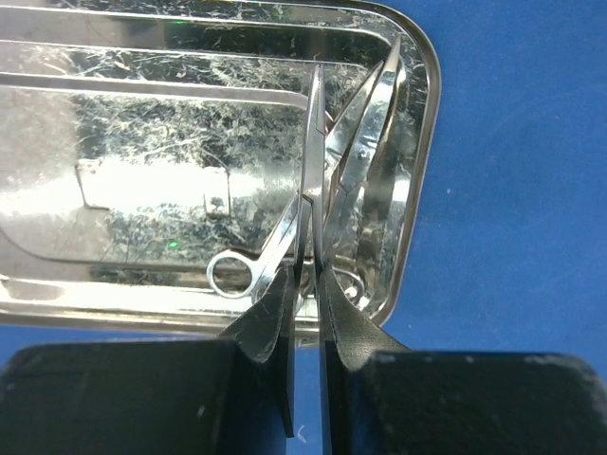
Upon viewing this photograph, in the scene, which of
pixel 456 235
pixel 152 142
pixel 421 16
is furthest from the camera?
pixel 456 235

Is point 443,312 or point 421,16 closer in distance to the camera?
point 421,16

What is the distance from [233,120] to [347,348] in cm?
12.0

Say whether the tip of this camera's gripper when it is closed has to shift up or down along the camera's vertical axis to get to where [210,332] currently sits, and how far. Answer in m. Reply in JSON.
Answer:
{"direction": "down", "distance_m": 0.038}

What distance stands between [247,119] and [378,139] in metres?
0.058

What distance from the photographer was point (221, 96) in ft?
0.510

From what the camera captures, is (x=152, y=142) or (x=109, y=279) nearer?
(x=152, y=142)

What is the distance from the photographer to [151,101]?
157 millimetres

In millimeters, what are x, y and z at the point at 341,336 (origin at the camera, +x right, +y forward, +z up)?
(7, 80, -22)

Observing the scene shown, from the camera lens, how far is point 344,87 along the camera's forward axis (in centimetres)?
15.3

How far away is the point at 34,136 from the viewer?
16.4 cm

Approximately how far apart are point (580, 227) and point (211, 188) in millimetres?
182

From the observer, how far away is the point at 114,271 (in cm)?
19.8

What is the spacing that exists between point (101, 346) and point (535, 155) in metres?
0.186

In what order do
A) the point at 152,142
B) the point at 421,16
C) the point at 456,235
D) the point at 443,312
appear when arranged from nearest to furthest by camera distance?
the point at 421,16, the point at 152,142, the point at 456,235, the point at 443,312

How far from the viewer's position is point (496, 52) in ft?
0.488

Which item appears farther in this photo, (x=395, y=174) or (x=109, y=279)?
(x=109, y=279)

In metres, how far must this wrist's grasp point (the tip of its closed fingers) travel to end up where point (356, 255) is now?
0.047

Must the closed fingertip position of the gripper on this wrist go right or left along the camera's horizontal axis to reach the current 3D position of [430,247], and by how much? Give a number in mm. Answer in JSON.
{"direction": "right", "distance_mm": 62}

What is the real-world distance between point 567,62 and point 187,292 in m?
0.207

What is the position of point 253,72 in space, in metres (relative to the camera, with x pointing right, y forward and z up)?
(-0.023, 0.151, 0.066)

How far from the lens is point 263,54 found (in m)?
0.148

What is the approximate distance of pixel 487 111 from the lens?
6.27 inches

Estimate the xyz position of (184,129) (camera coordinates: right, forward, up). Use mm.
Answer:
(-55, 162, 45)

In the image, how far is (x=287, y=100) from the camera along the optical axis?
0.156 meters

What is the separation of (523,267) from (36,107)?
0.243 m

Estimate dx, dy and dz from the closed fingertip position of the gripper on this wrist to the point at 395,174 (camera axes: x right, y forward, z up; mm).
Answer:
(39, 20, 44)
